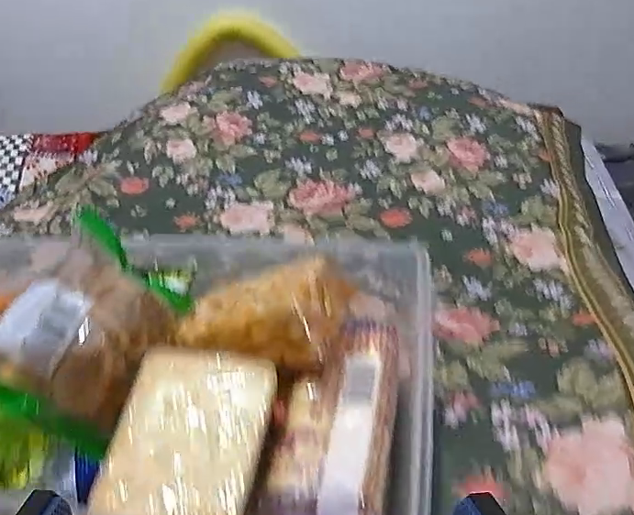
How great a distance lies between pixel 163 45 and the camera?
4.915ft

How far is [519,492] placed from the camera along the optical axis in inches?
8.65

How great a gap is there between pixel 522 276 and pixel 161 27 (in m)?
1.360

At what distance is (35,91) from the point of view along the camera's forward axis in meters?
1.571

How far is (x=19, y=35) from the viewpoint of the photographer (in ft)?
4.801

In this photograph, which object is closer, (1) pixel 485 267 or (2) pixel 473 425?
(2) pixel 473 425

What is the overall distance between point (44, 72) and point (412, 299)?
1.666 m

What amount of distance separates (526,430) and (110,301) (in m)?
0.197

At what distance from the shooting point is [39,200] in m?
0.612

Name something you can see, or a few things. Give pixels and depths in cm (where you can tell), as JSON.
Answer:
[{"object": "clear rectangular plastic bin", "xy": [394, 391]}, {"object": "dark floral bedspread", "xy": [578, 455], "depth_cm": 23.0}]

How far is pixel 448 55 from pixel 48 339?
4.902 ft

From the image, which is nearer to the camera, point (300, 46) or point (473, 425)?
point (473, 425)

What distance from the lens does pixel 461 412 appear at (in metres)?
0.270

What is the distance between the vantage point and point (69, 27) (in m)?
1.460

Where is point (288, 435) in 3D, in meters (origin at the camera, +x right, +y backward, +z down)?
(-0.010, -0.210, 0.068)

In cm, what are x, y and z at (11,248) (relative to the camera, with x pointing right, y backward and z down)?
(-17.2, -29.0, -1.0)

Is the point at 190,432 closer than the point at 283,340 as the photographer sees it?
Yes

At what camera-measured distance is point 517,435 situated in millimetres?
247
